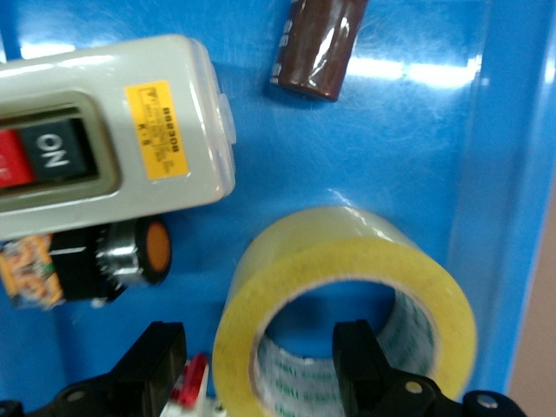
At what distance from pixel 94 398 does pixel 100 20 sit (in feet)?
0.48

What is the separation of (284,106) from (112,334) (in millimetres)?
156

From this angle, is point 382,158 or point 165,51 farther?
point 382,158

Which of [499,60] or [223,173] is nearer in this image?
[223,173]

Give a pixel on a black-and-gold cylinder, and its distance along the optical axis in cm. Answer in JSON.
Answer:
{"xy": [87, 261], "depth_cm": 14.2}

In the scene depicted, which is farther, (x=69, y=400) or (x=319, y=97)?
(x=319, y=97)

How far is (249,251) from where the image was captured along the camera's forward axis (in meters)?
0.17

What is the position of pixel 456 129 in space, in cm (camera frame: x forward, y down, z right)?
(16.1, -4.0, 8.5)

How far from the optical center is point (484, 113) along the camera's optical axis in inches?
6.08

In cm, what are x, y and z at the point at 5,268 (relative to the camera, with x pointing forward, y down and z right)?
(14.5, 2.5, -11.9)

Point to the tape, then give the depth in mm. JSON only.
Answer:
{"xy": [347, 261], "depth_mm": 129}

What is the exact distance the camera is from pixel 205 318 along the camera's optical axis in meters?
0.19

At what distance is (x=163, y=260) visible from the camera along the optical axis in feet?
0.52

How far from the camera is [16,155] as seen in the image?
108 millimetres

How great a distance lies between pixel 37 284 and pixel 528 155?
219 millimetres

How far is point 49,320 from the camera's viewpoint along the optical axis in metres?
0.18

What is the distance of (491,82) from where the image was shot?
5.91 inches

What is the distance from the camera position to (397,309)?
182mm
